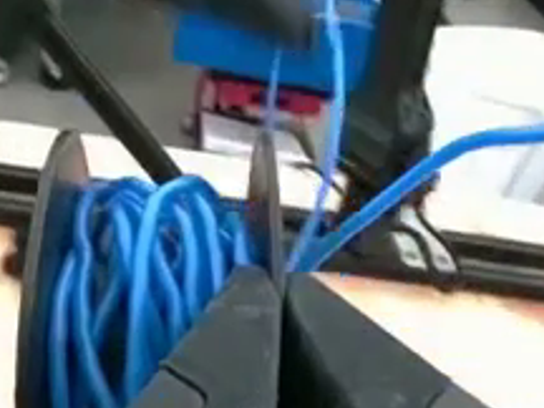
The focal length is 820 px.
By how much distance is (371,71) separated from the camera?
2.127 feet

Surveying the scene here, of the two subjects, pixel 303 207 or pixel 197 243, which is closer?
pixel 197 243

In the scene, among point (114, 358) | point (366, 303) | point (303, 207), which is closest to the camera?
point (114, 358)

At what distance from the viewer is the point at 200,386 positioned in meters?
0.071

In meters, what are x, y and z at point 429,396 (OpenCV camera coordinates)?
(0.013, 0.016, 0.072)

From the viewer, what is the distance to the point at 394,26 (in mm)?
618

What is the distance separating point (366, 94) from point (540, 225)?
322mm

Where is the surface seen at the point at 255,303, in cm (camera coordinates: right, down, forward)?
(-0.2, 1.1, 9.2)

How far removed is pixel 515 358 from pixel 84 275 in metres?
0.635

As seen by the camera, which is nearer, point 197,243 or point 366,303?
point 197,243

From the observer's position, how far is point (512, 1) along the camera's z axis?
4568 millimetres

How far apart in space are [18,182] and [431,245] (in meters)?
0.377

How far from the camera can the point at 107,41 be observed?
2.870 metres

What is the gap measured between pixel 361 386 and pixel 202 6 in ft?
0.782

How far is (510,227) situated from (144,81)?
1.958 metres

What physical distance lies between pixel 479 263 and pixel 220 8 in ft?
1.822

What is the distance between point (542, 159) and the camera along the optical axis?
198.6 centimetres

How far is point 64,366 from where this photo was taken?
0.365ft

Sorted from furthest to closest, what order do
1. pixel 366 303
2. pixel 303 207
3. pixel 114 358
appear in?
pixel 303 207, pixel 366 303, pixel 114 358

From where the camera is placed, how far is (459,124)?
178.9cm

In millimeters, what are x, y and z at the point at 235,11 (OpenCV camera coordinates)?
(-13, -68, 283)

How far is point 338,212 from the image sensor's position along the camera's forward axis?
2.417 ft
